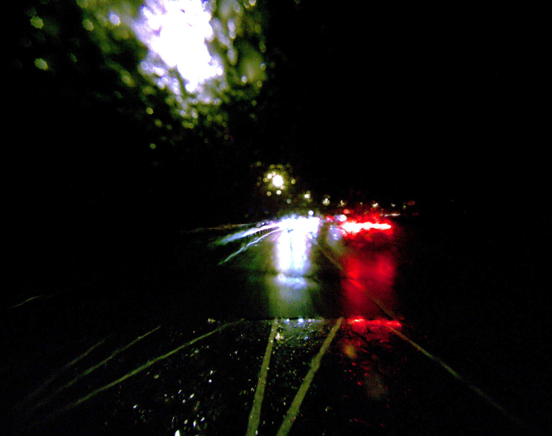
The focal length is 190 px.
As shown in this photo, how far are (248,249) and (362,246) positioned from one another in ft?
18.8

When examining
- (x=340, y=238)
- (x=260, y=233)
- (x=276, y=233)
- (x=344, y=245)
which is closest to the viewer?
(x=344, y=245)

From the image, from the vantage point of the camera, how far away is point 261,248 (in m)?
10.7

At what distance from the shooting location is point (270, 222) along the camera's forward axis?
36355 millimetres

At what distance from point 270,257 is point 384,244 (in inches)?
173

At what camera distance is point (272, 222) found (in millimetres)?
37945

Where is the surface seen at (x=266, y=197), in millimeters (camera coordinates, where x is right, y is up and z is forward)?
(-1935, 4290, 36412)

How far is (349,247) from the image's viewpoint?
7.63 metres

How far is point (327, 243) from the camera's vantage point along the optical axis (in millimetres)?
11909

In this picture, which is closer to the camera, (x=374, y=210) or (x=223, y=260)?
(x=374, y=210)

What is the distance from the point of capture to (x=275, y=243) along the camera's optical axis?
1247 cm

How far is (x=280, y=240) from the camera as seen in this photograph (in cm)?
1402

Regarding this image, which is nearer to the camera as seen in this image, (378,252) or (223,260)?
(378,252)

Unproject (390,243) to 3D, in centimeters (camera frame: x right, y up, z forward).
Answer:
(396, -83, 680)

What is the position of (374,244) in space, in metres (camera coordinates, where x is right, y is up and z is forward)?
(3.43, -0.87, 6.87)

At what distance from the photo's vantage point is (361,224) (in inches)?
281

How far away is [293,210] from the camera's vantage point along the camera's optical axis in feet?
76.7

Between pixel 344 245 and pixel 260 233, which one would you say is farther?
pixel 260 233

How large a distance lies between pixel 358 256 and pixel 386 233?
4.17 feet

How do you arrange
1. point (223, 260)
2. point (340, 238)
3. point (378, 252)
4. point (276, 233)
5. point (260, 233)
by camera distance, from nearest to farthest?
1. point (378, 252)
2. point (223, 260)
3. point (340, 238)
4. point (260, 233)
5. point (276, 233)

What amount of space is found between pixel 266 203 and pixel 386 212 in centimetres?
3018

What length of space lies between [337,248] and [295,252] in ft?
7.12

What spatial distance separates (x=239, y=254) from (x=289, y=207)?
588 inches
